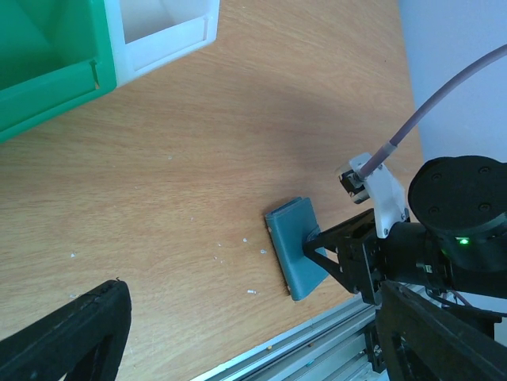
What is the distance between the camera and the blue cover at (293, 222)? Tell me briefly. Roughly 366 mm.
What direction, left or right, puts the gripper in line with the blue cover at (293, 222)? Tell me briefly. Right, as far as I can tell.
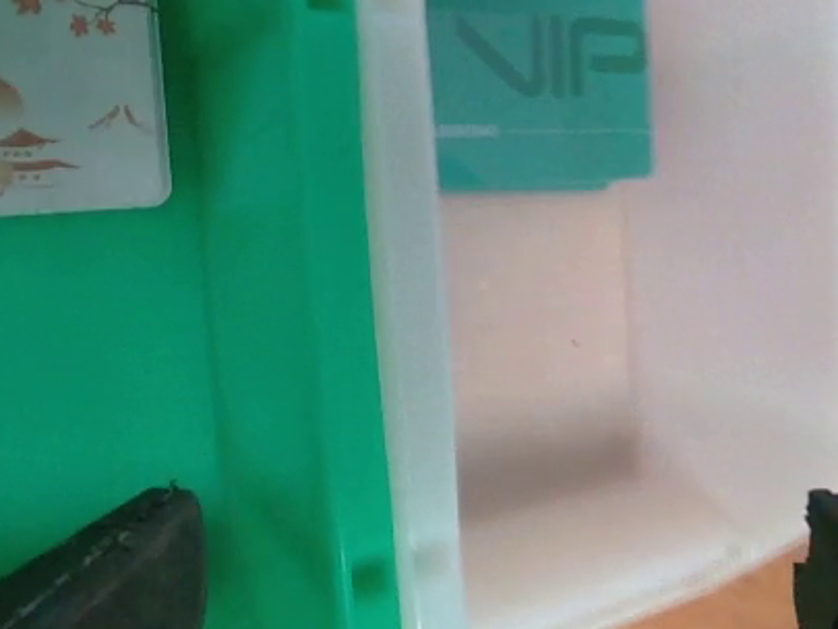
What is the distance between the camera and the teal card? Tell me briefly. Roughly 197 mm.
